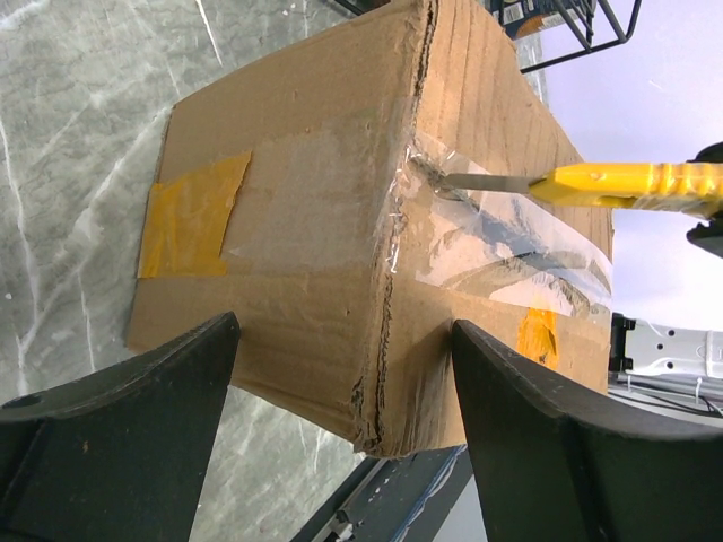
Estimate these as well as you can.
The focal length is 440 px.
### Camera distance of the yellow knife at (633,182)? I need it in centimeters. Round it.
Around 11 centimeters

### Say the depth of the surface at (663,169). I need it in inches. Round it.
Around 4 inches

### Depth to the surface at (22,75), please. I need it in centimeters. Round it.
Around 20 centimeters

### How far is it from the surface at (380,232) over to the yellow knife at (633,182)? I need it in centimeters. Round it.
Around 6 centimeters

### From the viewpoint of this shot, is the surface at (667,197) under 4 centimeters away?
No

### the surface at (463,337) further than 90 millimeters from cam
Yes

